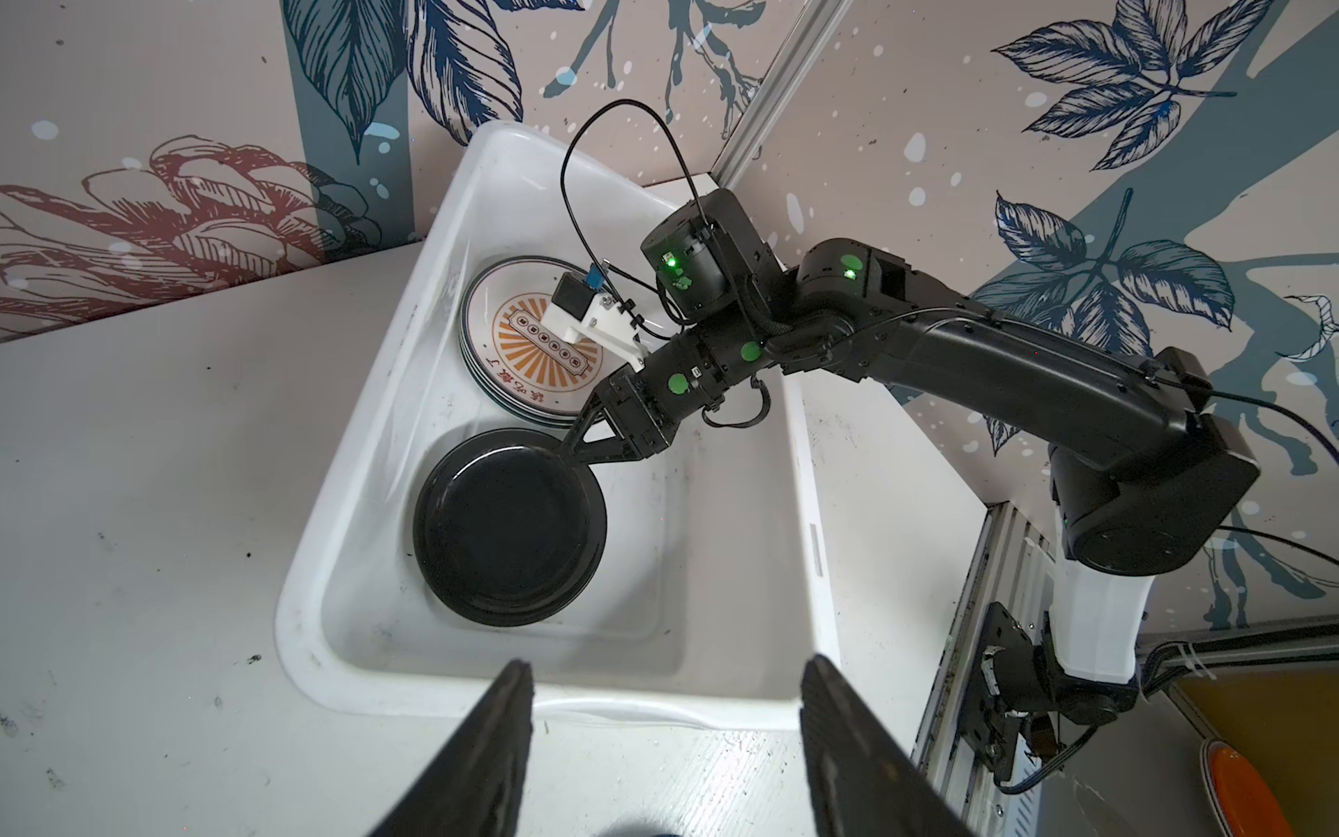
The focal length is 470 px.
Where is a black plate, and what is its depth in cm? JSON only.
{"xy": [507, 528], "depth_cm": 39.2}
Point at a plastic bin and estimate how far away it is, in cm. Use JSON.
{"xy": [800, 465], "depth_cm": 38.5}
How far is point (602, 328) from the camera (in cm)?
37.5
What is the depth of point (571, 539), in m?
0.409
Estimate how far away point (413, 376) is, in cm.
30.8
